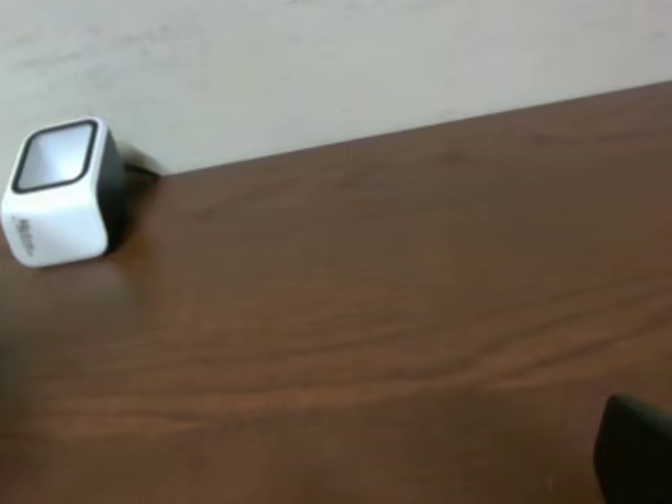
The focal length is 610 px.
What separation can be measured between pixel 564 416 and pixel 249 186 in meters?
0.35

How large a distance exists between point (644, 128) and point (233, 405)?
396mm

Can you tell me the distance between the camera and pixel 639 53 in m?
0.56

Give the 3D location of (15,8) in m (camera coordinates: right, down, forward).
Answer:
(-0.289, -0.220, 0.516)

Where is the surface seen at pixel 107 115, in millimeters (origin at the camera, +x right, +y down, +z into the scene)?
(-224, -134, 572)

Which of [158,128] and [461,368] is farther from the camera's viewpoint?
[158,128]

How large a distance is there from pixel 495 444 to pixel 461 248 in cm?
15.8

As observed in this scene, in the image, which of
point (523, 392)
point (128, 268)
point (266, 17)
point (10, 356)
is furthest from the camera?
point (266, 17)

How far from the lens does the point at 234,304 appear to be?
406mm

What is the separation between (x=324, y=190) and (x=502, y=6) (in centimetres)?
22.1

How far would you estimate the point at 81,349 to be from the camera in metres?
0.39

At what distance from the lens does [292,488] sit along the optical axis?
0.28 m

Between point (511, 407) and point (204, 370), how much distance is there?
0.17m

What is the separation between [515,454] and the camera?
0.909 feet

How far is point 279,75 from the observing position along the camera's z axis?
0.56 m

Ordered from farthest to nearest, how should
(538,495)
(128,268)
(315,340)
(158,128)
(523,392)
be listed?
(158,128) → (128,268) → (315,340) → (523,392) → (538,495)

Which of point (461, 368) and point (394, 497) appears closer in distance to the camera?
point (394, 497)

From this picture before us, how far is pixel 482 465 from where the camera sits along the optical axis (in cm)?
27.5

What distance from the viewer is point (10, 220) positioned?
46.5 cm

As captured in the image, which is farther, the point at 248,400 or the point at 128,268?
the point at 128,268

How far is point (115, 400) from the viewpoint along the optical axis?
1.134ft

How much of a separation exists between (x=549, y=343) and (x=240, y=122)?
367 mm

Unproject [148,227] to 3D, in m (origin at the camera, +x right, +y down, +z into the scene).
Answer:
(-0.165, -0.021, 0.521)
